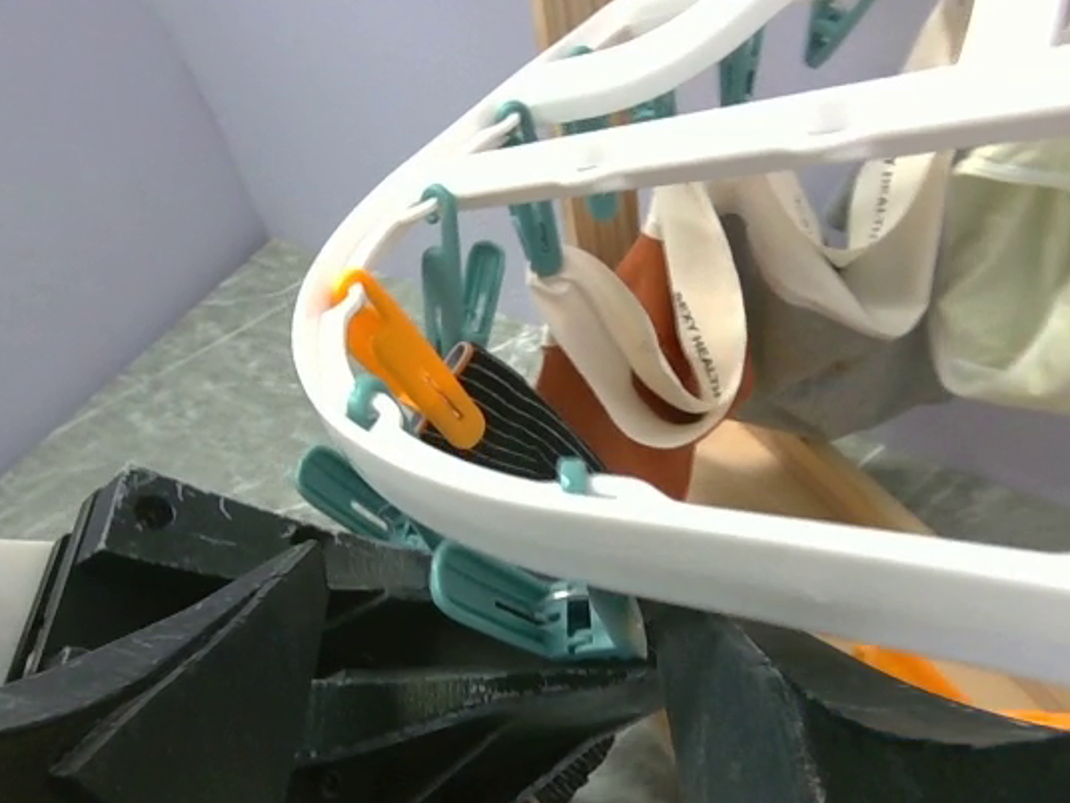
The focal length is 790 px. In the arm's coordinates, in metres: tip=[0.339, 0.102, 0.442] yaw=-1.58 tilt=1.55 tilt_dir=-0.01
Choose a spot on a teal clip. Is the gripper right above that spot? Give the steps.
Teal clip: pixel (530, 602)
Going straight down, the gripper lands at: (484, 562)
Offset right in the image ≈ 0.006 m
Offset up in the image ≈ 0.000 m
Image right, in the arm's axes = (cos(yaw), sin(yaw)) = (cos(-1.58), sin(-1.58)) = (-0.009, -1.000)
Image up, in the arm's axes = (-sin(yaw), cos(yaw)) = (1.000, -0.009)
Move = offset right · image right + offset up · image up = 0.006 · (-0.009, -1.000) + 0.000 · (1.000, -0.009) = (0.000, -0.006) m
Target = tip + move = (0.339, 0.102) + (0.000, -0.006) = (0.339, 0.096) m
Length of the move = √(0.000² + (-0.006)²) = 0.006 m
Lined up (within 0.02 m)? 0.006 < 0.02, so yes
